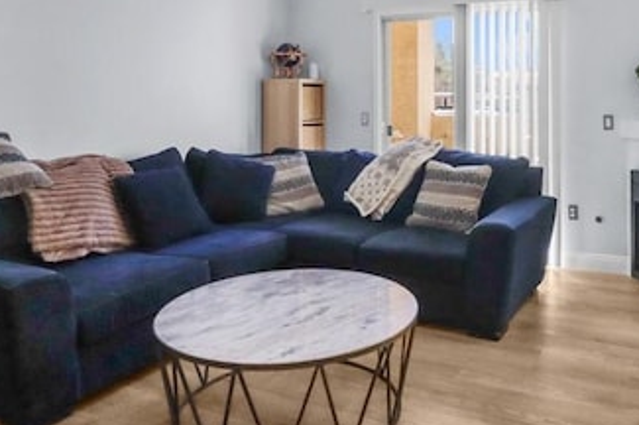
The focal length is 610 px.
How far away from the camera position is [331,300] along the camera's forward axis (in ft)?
8.44

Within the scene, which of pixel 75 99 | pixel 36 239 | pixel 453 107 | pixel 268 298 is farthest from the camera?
pixel 453 107

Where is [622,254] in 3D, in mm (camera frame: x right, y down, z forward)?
(2239, 318, 4314)

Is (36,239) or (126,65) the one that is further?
(126,65)

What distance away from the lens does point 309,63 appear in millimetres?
5467

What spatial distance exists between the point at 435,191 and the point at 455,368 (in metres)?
1.25

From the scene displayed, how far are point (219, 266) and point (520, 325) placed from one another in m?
1.71

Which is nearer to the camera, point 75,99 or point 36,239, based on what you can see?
point 36,239

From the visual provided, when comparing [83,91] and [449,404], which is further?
[83,91]

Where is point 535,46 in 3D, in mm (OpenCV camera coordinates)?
(1659, -1270, 4390)

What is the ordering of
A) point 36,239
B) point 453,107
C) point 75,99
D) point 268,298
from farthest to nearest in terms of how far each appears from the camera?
point 453,107 → point 75,99 → point 36,239 → point 268,298

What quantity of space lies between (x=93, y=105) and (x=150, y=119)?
0.46 meters

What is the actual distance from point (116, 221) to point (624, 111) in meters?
3.43

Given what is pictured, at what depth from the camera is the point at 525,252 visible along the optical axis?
11.2 feet

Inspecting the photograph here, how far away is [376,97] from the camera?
520cm

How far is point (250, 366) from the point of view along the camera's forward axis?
2.04m

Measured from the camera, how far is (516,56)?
450 centimetres

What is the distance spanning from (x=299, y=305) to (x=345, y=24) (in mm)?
3412

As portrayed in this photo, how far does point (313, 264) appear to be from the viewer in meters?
3.89

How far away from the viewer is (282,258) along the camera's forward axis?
154 inches

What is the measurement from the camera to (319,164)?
184 inches

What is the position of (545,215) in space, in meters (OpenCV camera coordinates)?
(1.42, 0.02, 3.70)

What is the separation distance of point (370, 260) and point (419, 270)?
0.31 metres
